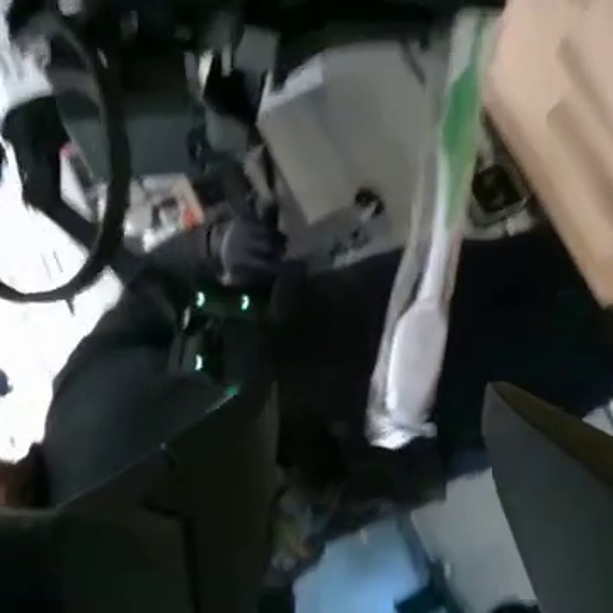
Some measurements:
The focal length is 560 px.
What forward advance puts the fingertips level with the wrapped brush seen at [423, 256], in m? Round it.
0.06 m.

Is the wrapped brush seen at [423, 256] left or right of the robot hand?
Right.

